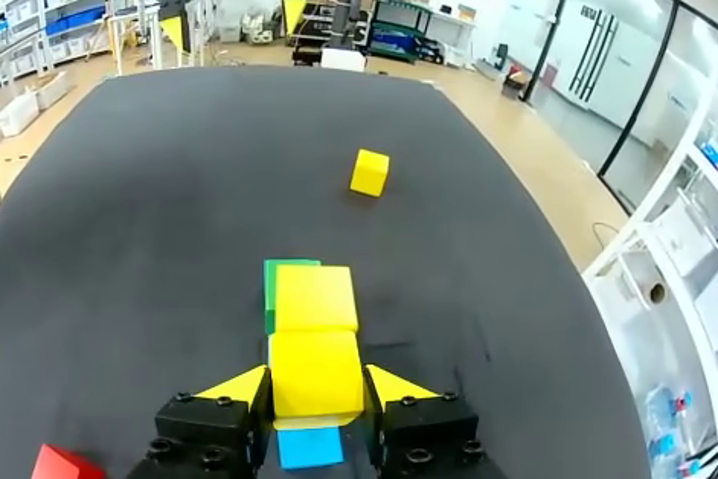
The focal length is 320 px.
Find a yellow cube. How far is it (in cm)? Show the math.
Position in the image: (371, 171)
Endpoints: (365, 192), (375, 152)
Size in pixels = √((375 − 365)² + (192 − 152)²) = 41 px
Real size ≈ 4.0 cm
Depth = focal length × real size ÷ size in pixels = 320 × 4.0 ÷ 41 = 31.2 cm
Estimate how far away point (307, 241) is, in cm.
25.9
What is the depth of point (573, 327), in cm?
23.9
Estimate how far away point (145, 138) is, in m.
0.326
